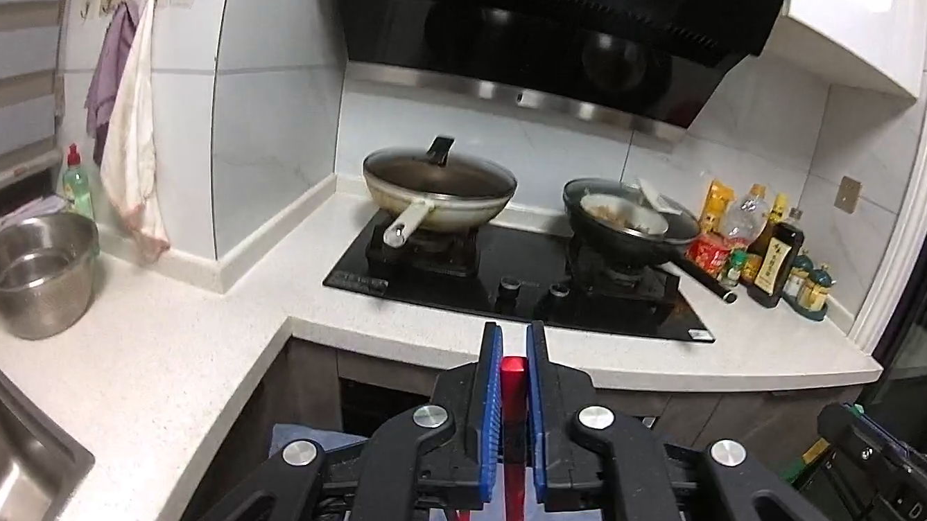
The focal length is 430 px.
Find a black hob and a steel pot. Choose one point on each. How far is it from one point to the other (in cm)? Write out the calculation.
Black hob: pixel (560, 290), depth ≈ 80.6 cm
Steel pot: pixel (437, 190), depth ≈ 78.2 cm
Gap across the image ≈ 30.0 cm
Depth gap = 80.6 - 78.2 = 2.4 cm
Total distance = sqrt(gap across the image^2 + depth gap^2) = sqrt(30.0^2 + 2.4^2) = 30.1 cm
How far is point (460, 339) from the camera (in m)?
0.656
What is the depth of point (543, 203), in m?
1.184
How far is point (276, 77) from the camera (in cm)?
66.8
